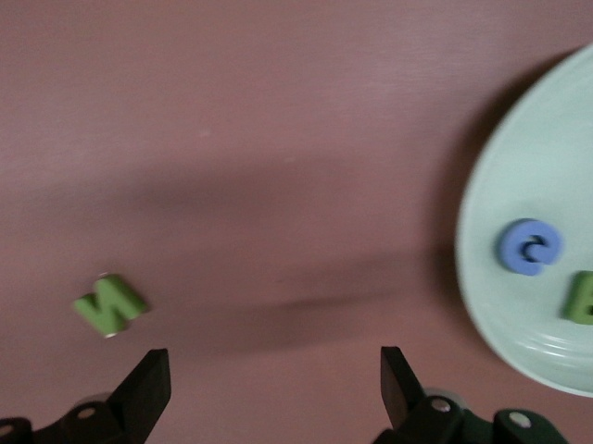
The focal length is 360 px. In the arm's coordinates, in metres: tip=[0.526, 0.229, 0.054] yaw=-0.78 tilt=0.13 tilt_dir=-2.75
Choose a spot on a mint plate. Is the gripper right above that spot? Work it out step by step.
Mint plate: at (518, 306)
Going straight down, the gripper lands at: (284, 298)
Offset right in the image ≈ 0.140 m
Offset up in the image ≈ -0.002 m
Image right, in the arm's axes = (cos(yaw), sin(yaw)) = (cos(-0.78), sin(-0.78)) = (0.711, -0.703)
Image up, in the arm's axes = (-sin(yaw), cos(yaw)) = (0.703, 0.711)
Move = offset right · image right + offset up · image up = 0.140 · (0.711, -0.703) + (-0.002) · (0.703, 0.711) = (0.098, -0.100) m
New position = tip + move = (0.526, 0.229) + (0.098, -0.100) = (0.624, 0.129) m
Distance to move = √(0.098² + (-0.100)²) = 0.140 m
Lined up (within 0.02 m)? 0.140 ≥ 0.02, so no
